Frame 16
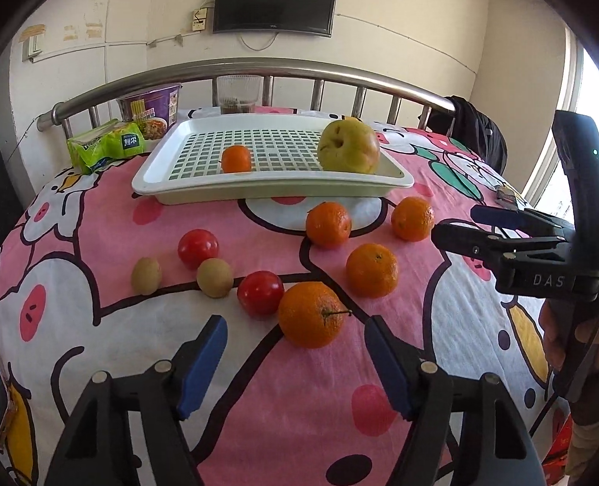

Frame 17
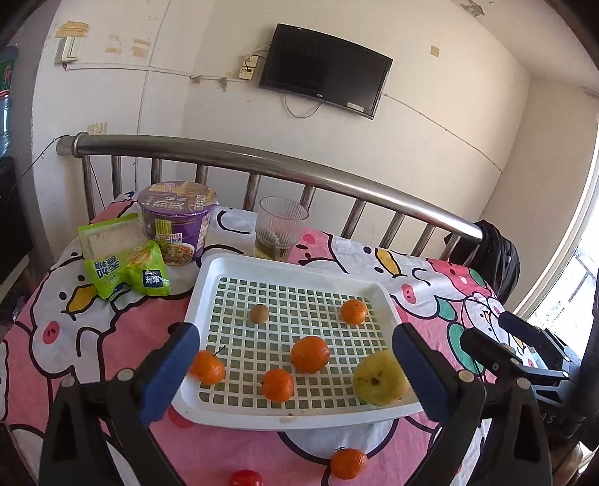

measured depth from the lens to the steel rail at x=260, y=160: 53.9cm.
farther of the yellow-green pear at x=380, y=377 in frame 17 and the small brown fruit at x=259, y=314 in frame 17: The small brown fruit.
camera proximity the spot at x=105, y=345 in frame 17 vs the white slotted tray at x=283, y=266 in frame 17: The spot at x=105, y=345 in frame 17.
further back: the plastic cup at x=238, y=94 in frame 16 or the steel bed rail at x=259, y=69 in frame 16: The steel bed rail.
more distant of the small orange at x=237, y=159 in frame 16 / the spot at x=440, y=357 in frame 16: The small orange at x=237, y=159 in frame 16.
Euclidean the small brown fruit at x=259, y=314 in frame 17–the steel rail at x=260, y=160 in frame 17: 38.0cm.
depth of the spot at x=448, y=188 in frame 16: 35.1cm.
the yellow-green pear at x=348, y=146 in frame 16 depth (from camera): 22.7cm.
